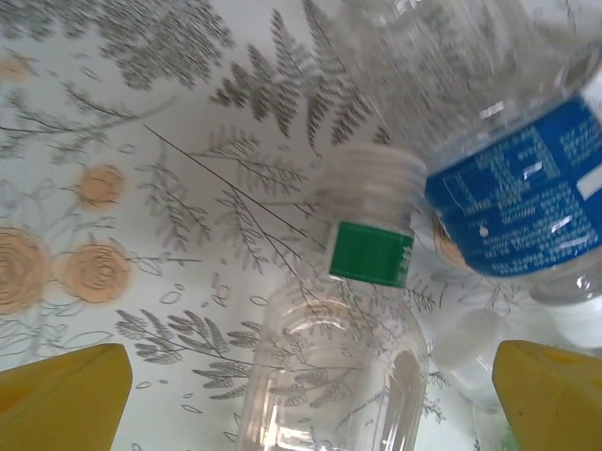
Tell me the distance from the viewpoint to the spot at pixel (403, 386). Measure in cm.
17.0 centimetres.

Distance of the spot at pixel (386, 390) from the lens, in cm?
17.0 centimetres.

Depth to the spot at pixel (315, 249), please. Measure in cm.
17.1 centimetres.

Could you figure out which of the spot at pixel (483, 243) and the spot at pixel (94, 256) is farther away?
The spot at pixel (94, 256).

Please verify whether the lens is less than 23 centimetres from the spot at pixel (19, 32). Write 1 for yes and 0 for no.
1

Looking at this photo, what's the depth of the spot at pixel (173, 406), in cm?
16.3 centimetres.

